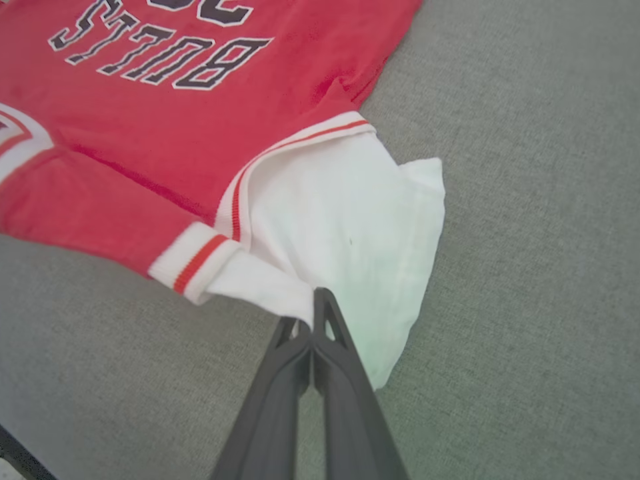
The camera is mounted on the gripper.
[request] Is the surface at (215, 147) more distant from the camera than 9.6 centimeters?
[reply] yes
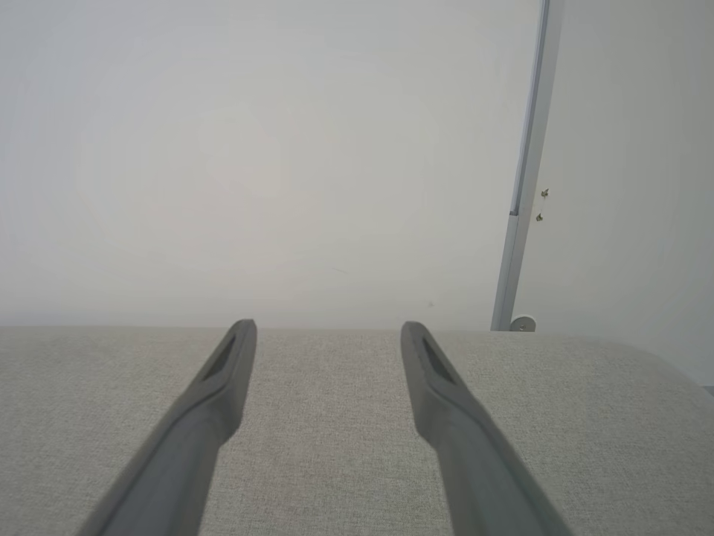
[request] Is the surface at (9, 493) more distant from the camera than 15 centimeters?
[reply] yes
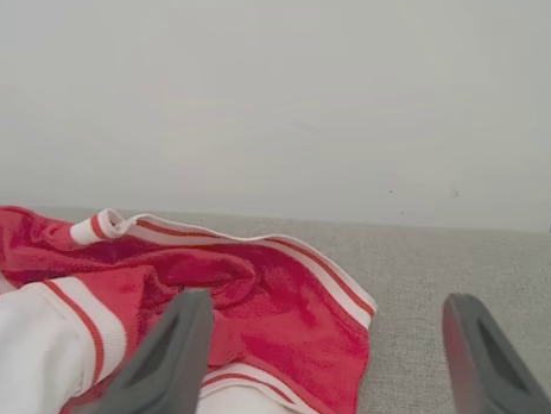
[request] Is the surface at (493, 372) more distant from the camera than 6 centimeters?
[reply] yes
